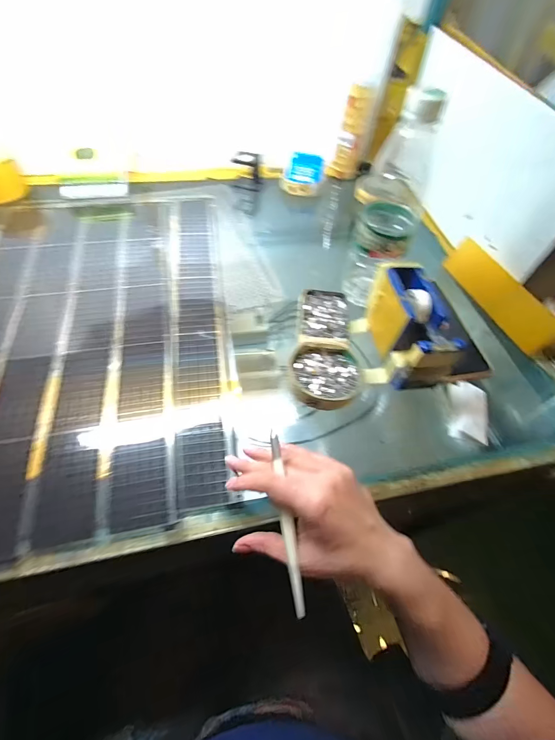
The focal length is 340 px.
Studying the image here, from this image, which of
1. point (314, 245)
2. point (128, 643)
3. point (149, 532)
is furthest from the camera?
point (314, 245)

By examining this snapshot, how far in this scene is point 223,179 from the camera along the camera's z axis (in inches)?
25.02

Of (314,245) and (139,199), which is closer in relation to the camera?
(139,199)

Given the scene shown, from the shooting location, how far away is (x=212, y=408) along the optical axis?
35.1 centimetres

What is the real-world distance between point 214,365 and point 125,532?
18.2 centimetres

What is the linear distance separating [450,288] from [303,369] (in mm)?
347

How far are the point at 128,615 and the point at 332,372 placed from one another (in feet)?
1.622

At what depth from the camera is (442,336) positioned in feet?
1.071

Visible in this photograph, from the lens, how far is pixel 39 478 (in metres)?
0.297

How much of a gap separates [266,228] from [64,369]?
0.613 m

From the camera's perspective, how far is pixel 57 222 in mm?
524

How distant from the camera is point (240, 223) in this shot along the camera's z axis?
0.553 metres

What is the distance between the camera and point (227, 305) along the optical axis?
1.443 ft

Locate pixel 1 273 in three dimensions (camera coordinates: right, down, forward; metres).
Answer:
(-0.366, -0.128, 0.444)

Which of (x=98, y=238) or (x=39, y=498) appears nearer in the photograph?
(x=39, y=498)

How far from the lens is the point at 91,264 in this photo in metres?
0.466

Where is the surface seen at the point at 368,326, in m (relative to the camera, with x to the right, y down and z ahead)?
(0.118, -0.057, 0.432)

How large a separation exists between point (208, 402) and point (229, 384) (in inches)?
1.23

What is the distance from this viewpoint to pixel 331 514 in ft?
0.846

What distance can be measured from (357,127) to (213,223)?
0.329 m

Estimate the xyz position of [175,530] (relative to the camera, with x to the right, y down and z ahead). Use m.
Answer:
(-0.086, 0.136, 0.284)

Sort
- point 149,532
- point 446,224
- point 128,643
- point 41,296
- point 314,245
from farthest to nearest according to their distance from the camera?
point 314,245
point 446,224
point 128,643
point 41,296
point 149,532

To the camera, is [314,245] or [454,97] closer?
[454,97]
